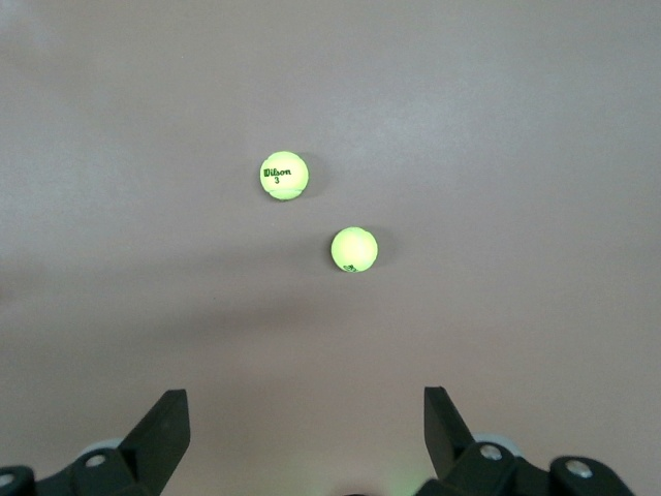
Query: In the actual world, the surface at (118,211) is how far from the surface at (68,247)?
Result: ~10.3cm
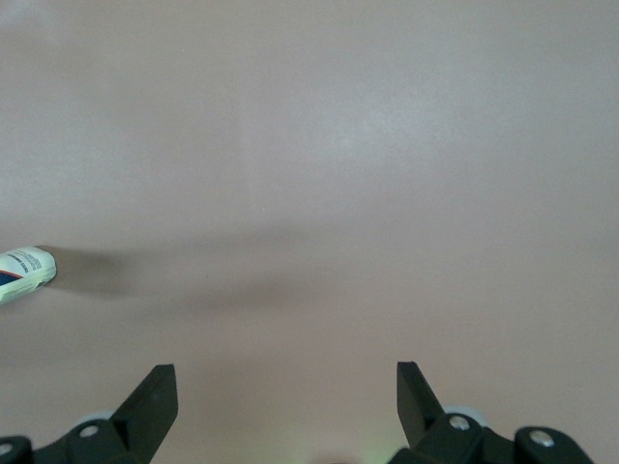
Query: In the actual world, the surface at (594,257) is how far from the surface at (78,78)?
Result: ~89.9cm
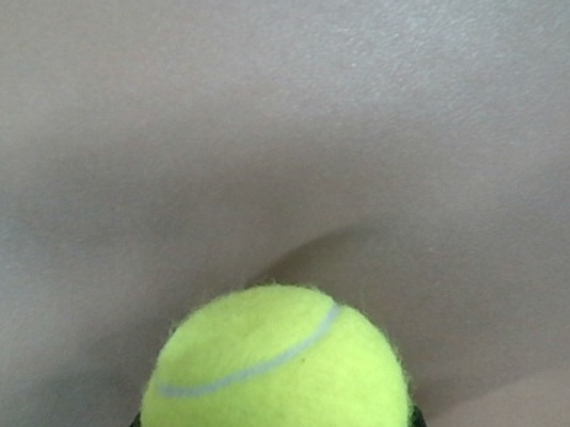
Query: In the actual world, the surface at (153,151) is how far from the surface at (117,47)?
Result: ~3.0cm
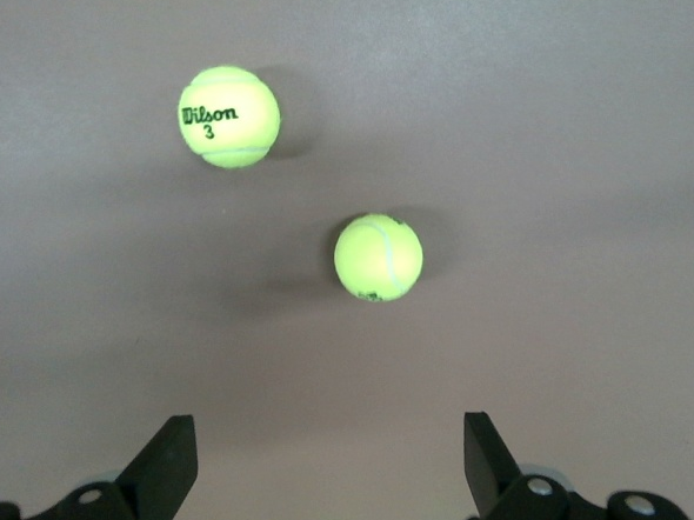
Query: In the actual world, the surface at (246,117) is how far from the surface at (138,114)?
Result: ~11.3cm
